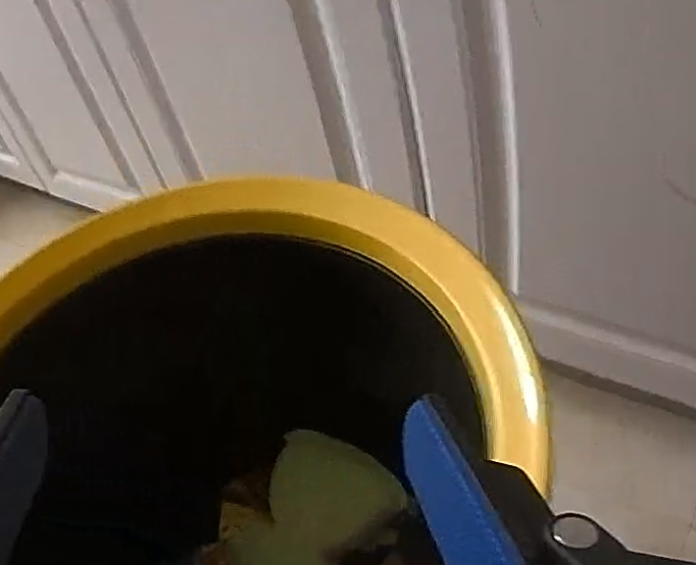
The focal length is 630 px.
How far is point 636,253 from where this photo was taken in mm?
503

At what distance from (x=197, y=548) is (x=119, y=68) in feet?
1.858

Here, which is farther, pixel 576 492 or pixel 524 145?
pixel 576 492

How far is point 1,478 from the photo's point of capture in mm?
85

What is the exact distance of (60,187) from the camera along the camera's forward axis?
3.443ft

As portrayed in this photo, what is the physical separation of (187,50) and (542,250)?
0.410 meters

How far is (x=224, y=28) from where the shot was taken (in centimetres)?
55.8

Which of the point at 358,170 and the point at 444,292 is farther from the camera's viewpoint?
the point at 358,170

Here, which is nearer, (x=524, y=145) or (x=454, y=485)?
(x=454, y=485)

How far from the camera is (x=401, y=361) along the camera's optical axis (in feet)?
0.950

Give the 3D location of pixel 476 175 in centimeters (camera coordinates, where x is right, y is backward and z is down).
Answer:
(11.5, -54.2, -9.2)

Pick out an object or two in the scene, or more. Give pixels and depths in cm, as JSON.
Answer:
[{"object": "cabinets", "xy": [640, 38], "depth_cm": 36.5}]

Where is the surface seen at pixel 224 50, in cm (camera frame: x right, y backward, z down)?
(-11.8, -58.1, -23.0)

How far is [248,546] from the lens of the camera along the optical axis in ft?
1.152

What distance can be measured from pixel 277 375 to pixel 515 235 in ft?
0.990

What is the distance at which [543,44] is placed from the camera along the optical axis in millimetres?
411

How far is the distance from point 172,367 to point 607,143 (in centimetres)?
35.0

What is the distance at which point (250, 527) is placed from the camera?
14.16 inches
